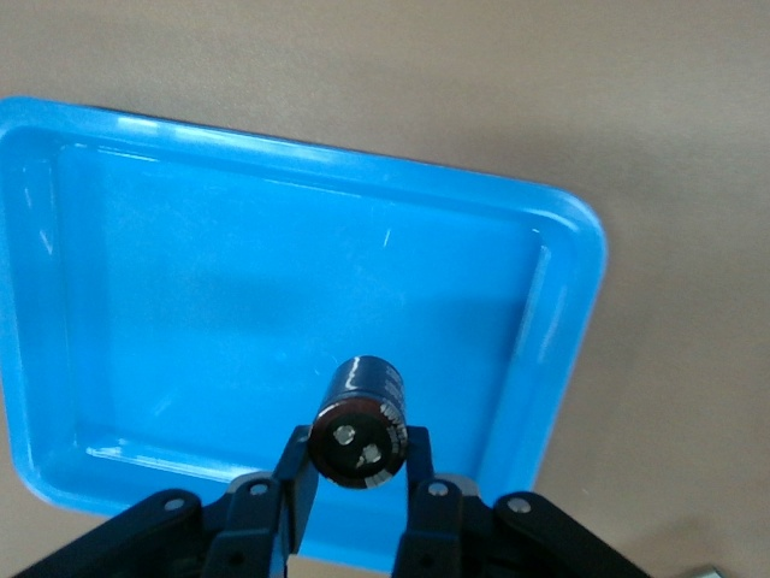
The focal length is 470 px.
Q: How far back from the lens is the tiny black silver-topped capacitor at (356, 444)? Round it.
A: 15cm.
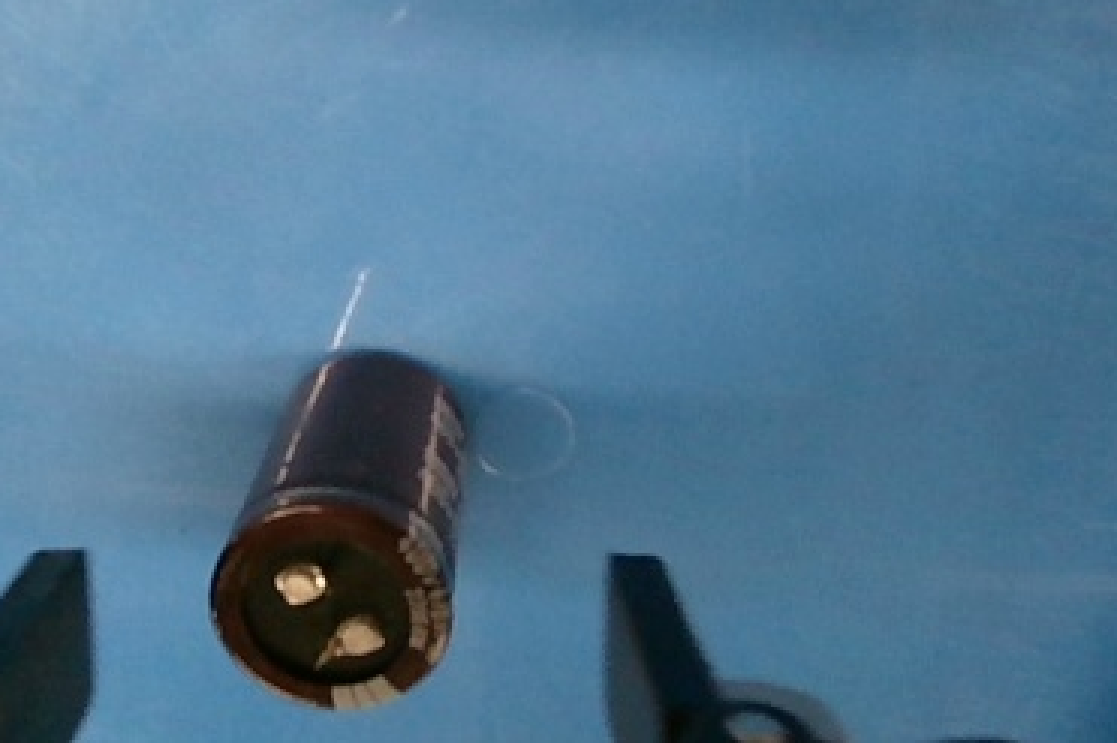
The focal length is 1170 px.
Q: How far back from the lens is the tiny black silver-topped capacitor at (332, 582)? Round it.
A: 14cm.
